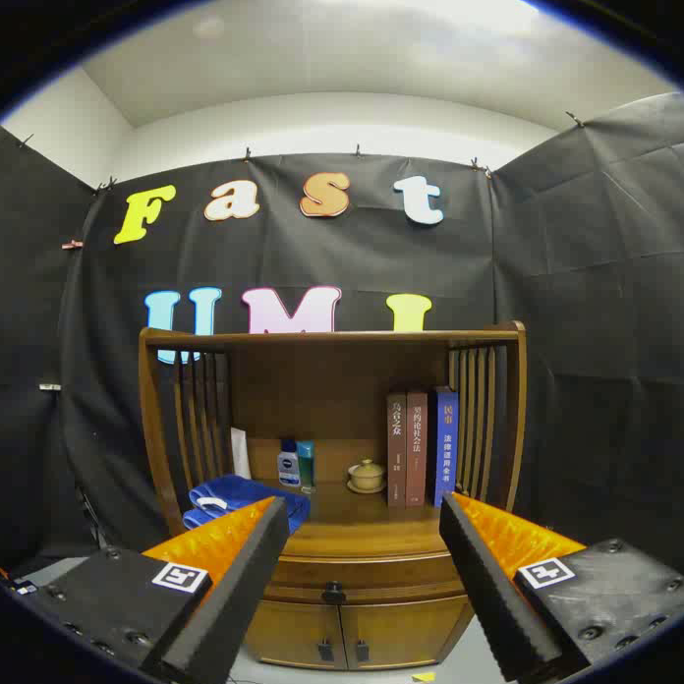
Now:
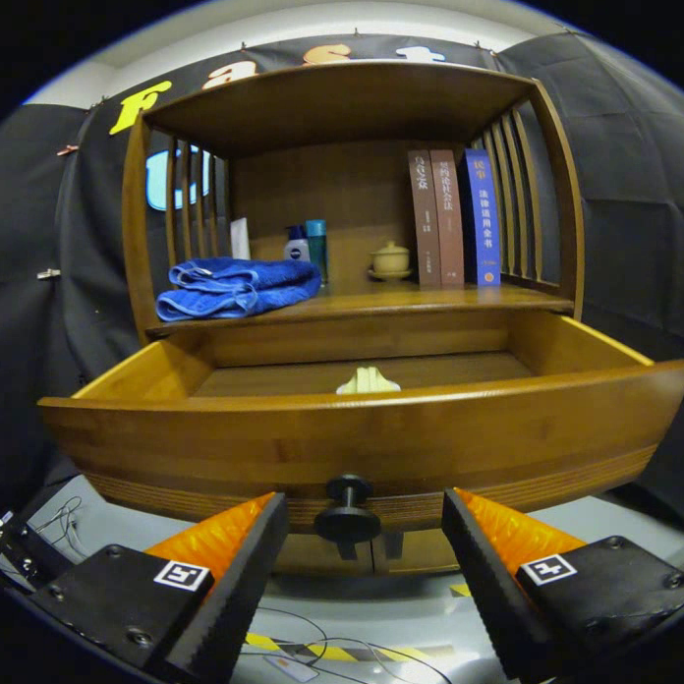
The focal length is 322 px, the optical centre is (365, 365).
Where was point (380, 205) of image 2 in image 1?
[361, 419]
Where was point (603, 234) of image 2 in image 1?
[565, 410]
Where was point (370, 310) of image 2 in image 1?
[346, 559]
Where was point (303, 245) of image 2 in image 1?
[293, 458]
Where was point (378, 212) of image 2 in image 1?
[359, 426]
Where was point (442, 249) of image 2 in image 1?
[408, 482]
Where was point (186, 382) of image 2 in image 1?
hidden
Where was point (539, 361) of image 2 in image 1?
hidden
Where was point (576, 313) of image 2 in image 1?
hidden
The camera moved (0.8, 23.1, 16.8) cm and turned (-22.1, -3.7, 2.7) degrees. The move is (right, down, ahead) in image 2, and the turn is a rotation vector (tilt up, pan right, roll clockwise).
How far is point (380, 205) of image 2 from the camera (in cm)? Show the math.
In image 1: (361, 419)
Lens distortion: too large to triangulate
Depth by eye ≈ 59.1 cm
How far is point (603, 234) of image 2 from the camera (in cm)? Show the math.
In image 1: (565, 410)
Lens distortion: too large to triangulate
Depth by eye ≈ 66.0 cm
